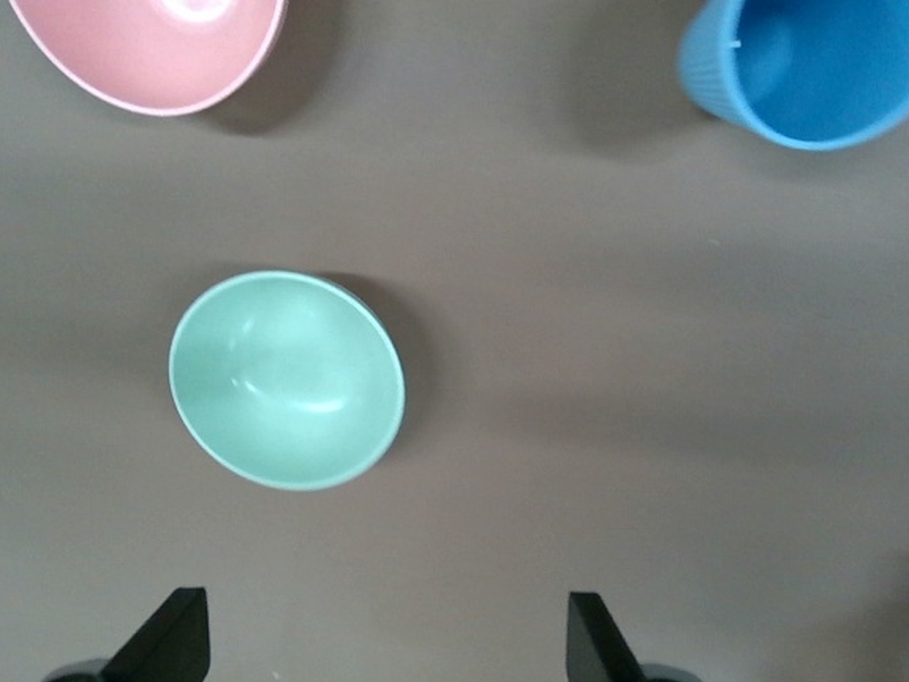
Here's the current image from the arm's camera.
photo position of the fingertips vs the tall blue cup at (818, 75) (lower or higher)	lower
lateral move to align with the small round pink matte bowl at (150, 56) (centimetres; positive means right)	-13.5
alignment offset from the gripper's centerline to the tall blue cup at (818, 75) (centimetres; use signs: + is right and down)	(19.6, -19.1)
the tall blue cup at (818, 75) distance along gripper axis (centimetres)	14.7
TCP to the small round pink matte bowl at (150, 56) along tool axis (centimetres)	17.9
